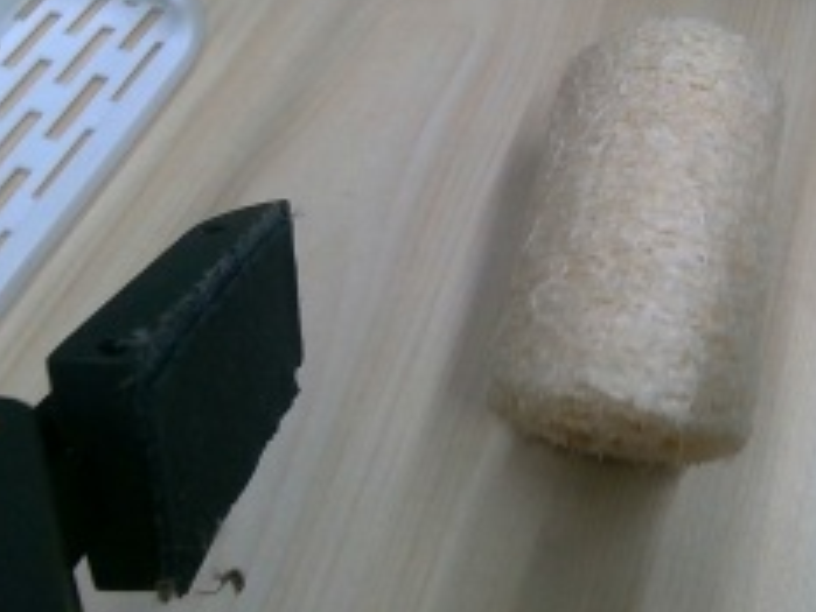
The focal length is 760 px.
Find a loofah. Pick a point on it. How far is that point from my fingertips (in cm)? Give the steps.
Where the fingertips would meet: pixel (590, 246), depth ≈ 11.4 cm
Loofah: pixel (649, 236), depth ≈ 12.8 cm
Ahead = object depth - fingertip depth = 12.8 - 11.4 = 1.4 cm
Right of the fingertips ≈ 1.1 cm
Down from the fingertips ≈ -0.1 cm
Straight-line distance = sqrt(ahead^2 + right^2 + down^2) = sqrt(1.4^2 + 1.1^2 + (-0.1)^2) = 1.8 cm
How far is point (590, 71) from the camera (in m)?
0.154
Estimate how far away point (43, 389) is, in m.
0.161
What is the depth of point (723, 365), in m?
0.123
